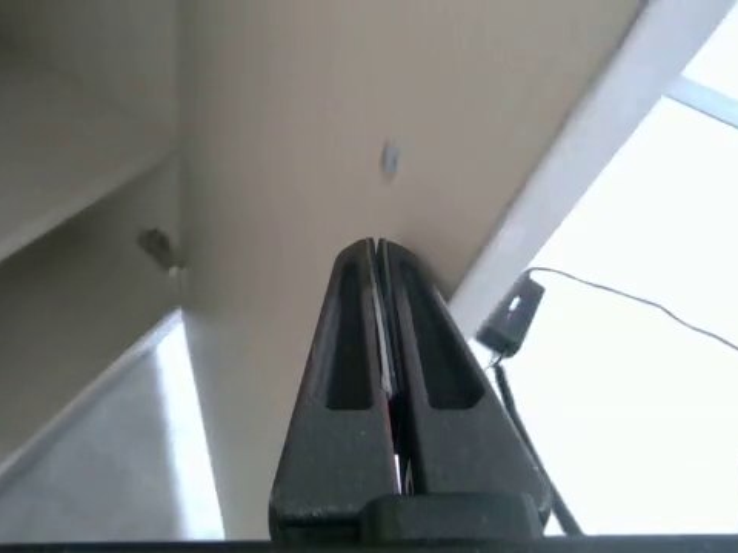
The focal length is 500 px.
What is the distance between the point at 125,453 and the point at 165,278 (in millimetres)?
246

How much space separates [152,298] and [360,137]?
22.13 inches

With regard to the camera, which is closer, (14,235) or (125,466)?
(14,235)

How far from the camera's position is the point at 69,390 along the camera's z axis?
1.763 ft

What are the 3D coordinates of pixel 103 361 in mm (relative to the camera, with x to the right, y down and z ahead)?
(-315, 101, 568)

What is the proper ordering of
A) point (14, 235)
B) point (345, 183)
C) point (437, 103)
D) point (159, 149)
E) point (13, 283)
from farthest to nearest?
point (13, 283) → point (159, 149) → point (14, 235) → point (345, 183) → point (437, 103)

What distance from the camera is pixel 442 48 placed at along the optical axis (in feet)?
0.388

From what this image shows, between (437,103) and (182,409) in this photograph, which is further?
(182,409)

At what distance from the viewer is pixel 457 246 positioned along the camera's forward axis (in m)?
0.123

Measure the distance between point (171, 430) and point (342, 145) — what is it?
65.3 centimetres

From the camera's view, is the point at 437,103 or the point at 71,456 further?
the point at 71,456

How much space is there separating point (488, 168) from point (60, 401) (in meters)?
0.580

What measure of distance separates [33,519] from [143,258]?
34.9 centimetres

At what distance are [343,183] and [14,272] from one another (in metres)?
0.614

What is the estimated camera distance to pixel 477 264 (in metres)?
0.119

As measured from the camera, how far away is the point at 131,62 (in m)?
0.431

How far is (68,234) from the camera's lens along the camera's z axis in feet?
2.160

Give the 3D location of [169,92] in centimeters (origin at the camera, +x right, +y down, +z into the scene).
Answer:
(-17.9, -16.5, 43.5)

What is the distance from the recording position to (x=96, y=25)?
42.0cm

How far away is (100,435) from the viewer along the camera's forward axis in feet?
2.160

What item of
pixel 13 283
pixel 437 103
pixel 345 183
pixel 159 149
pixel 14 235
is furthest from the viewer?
pixel 13 283

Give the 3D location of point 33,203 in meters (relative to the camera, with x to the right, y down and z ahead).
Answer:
(-0.260, -0.057, 0.367)

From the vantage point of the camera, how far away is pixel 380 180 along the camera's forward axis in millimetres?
150
